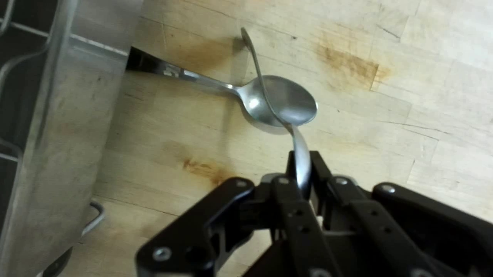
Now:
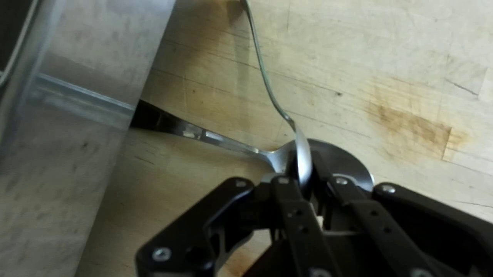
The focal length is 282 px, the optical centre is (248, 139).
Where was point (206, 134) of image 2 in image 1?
[184, 72]
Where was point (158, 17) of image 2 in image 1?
out of view
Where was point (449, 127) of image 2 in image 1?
[377, 65]
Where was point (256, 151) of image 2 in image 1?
[228, 86]
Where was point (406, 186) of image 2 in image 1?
[342, 111]
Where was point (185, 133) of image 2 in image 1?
[165, 72]
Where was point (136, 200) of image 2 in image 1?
[130, 130]
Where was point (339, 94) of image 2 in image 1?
[295, 38]
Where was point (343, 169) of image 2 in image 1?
[295, 99]
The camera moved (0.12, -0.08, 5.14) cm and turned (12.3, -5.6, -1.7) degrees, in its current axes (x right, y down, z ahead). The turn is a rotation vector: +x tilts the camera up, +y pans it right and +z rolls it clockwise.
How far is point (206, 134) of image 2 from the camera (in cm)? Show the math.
Same point in image 1: (184, 72)
Lens distortion: small
With the camera's turn undone = (184, 72) rotated by (-12.3, 5.6, 1.7) degrees = (215, 133)
Disparity in x = 215 - 206 = 9 px, too small to triangulate
Depth ≈ 20.5 cm
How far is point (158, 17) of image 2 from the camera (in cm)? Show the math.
Same point in image 1: out of view, so can't triangulate
Depth ≈ 14.4 cm
